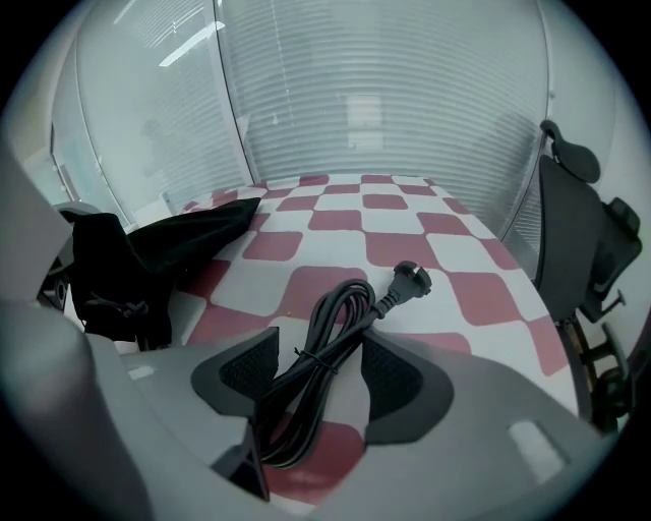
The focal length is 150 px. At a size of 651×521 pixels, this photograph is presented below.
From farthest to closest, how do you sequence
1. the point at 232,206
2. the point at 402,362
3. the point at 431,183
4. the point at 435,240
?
the point at 431,183 → the point at 232,206 → the point at 435,240 → the point at 402,362

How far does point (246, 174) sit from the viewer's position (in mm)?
428

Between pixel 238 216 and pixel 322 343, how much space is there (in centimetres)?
23.1

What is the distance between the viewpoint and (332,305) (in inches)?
4.19

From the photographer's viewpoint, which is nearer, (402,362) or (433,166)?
(402,362)

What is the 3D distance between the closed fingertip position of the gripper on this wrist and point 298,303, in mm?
40

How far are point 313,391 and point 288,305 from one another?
77 mm

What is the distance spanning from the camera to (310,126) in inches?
13.63

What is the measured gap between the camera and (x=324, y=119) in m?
0.330

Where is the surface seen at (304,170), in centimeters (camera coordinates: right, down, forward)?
(-5.9, -26.3, 43.3)

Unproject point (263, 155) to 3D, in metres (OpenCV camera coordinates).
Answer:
(-0.184, -0.311, 0.406)

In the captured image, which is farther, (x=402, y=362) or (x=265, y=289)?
(x=265, y=289)

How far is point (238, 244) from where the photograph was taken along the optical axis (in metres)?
0.229

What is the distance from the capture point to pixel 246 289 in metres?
0.161

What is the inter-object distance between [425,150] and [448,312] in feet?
1.517

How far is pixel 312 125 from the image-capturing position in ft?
1.127

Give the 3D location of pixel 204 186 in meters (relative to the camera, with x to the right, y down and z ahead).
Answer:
(-0.461, -0.270, 0.479)

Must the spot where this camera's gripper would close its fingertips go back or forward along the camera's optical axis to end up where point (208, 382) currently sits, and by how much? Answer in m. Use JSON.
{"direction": "back", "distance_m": 0.071}

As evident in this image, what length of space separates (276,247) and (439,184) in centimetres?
52.9

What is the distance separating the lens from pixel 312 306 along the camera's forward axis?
0.449 feet

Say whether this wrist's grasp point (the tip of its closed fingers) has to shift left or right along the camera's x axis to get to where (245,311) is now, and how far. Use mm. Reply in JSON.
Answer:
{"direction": "left", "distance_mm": 71}

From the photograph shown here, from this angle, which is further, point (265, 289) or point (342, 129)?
point (342, 129)

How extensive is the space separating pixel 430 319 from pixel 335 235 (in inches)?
5.96

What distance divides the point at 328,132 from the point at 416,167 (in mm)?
277

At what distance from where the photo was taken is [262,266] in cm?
18.5

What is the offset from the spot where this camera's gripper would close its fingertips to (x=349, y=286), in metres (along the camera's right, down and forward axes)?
(0.026, -0.030, 0.009)

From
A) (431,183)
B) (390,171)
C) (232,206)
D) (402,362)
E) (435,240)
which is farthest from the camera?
(390,171)
